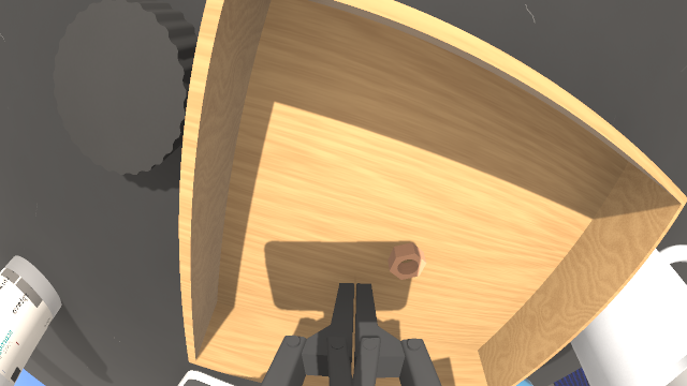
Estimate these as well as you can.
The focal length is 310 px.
Based on this photo, what's the distance between the surface at (180,346) and the mug near (640,328) in centimeters?
=> about 25.5 cm
Which is nearer to the camera, would you say: the surface at (180,346) or the tray near (386,167)?
=> the tray near (386,167)
distance camera the nut near (409,266)
Give it in centimeters.
=> about 12.3 cm
Now find how far the surface at (531,246) is from the tray near (386,167). Give it in centimeters.
=> about 7.9 cm
Could you estimate how far the mug near (640,328) is from the camera in centimeters?
=> about 7.6 cm
Tell me the distance between the camera and the surface at (501,227). Give it in centimeters.
=> about 11.6 cm
